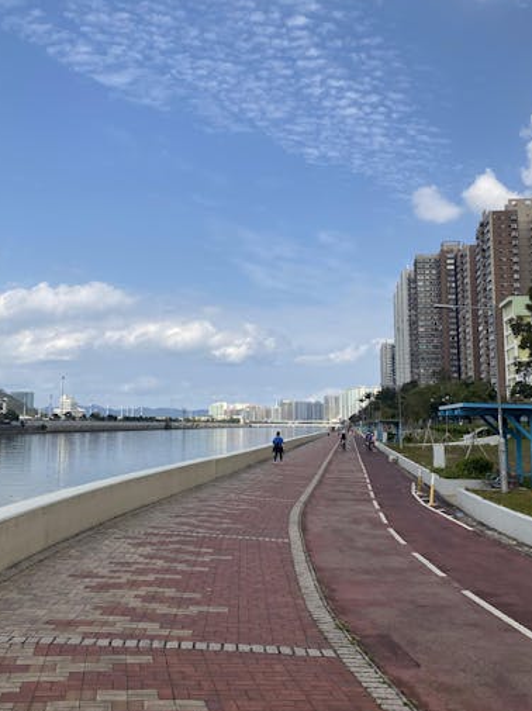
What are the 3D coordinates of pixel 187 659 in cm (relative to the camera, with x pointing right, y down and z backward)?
(-72, 278, -665)

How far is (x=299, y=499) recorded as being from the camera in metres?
22.4

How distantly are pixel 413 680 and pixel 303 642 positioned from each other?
125 cm

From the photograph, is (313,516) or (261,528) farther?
(313,516)

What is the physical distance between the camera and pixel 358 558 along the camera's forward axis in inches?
519

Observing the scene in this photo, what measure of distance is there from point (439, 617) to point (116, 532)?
21.8 ft

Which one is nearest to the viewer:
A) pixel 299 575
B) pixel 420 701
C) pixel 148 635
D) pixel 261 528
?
pixel 420 701

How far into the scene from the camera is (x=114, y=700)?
549 cm

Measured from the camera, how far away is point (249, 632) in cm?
774

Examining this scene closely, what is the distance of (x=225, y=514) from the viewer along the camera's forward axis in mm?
17440

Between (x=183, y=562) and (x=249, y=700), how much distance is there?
18.3 ft

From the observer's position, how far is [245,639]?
294 inches

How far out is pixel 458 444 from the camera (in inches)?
2388

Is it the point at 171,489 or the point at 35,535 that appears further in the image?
the point at 171,489

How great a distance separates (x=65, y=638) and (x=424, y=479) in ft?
83.8

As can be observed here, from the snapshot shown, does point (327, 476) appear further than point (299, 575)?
Yes

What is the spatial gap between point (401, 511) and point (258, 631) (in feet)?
45.8

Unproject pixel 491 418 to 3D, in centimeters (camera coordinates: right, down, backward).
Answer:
(819, 230, -2620)

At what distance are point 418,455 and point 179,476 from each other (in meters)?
30.2

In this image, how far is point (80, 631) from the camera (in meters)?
7.26

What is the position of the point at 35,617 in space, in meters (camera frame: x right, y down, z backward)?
(-2.44, 2.78, -7.66)

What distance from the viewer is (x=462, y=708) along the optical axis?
20.0ft

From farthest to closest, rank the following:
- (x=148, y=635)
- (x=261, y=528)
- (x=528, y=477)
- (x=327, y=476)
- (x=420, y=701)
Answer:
(x=327, y=476) > (x=528, y=477) > (x=261, y=528) > (x=148, y=635) > (x=420, y=701)
